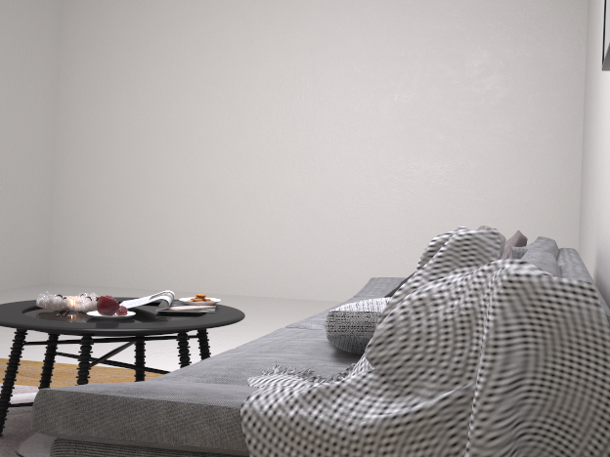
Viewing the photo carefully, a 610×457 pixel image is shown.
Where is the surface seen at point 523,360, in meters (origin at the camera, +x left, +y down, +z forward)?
(-0.37, 0.23, 1.46)

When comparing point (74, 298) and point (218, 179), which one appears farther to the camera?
point (218, 179)

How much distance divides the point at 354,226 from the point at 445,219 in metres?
0.84

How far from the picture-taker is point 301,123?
8074 millimetres

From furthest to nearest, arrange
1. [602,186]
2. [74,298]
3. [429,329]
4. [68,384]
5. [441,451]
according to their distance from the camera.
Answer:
[68,384]
[602,186]
[74,298]
[429,329]
[441,451]

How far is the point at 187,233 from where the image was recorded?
841 centimetres

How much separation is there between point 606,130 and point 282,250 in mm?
4836

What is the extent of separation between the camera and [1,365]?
4512mm

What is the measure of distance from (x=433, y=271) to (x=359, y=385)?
285 millimetres

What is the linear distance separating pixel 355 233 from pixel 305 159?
2.75 feet

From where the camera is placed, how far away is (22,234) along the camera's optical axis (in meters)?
8.37

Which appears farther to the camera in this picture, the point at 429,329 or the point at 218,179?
the point at 218,179

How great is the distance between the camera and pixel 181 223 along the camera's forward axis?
8427 mm

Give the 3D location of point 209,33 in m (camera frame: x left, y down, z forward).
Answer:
(0.91, -1.86, 8.32)

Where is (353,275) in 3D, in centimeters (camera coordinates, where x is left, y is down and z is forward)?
(-45, 43, 796)

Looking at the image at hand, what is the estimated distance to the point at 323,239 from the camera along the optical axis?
8037 mm

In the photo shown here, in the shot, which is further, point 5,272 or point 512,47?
point 5,272

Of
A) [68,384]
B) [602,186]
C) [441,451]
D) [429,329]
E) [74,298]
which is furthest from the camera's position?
[68,384]

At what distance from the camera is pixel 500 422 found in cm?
140

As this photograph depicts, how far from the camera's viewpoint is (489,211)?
7.59 meters

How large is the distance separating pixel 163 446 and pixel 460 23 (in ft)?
21.7

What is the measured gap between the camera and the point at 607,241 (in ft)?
10.6

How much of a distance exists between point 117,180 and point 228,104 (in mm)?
1334
